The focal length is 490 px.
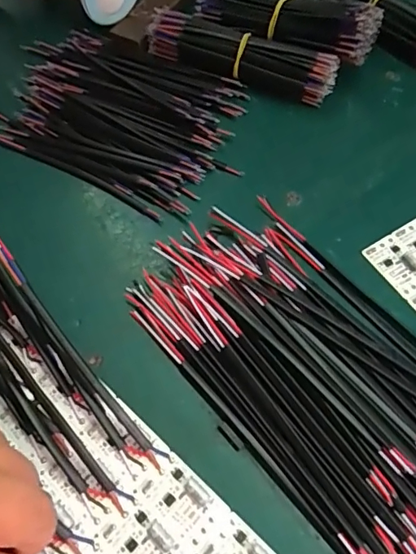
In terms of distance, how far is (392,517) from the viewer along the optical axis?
238mm

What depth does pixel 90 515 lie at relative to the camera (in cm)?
24.1

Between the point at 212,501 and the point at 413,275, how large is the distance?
0.579 ft

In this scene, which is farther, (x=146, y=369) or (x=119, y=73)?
(x=119, y=73)

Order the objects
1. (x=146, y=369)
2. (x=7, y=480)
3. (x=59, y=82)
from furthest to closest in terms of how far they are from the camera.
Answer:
(x=59, y=82)
(x=146, y=369)
(x=7, y=480)

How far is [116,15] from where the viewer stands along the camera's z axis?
1.302 feet

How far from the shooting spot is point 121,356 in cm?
28.2

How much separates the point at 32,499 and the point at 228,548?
9.9 centimetres

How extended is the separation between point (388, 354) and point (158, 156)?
19.2 centimetres

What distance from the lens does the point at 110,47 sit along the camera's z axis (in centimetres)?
39.3

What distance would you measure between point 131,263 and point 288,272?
97 millimetres

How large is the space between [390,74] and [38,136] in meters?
0.280

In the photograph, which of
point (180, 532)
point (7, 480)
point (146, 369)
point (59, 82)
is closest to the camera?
point (7, 480)

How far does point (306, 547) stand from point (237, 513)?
0.035 meters

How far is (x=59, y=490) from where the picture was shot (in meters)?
0.246

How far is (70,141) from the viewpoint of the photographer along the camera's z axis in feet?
1.137

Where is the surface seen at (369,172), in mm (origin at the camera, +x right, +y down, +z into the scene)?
(113, -74, 349)

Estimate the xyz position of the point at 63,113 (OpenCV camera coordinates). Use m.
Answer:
(-0.107, -0.121, 0.353)

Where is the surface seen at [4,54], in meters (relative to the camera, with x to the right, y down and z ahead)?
(-0.171, -0.187, 0.396)

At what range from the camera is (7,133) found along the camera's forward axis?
35.3 cm

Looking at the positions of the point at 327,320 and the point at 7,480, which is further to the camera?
the point at 327,320

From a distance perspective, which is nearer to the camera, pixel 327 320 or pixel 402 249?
pixel 327 320

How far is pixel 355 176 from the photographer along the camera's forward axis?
1.147 feet
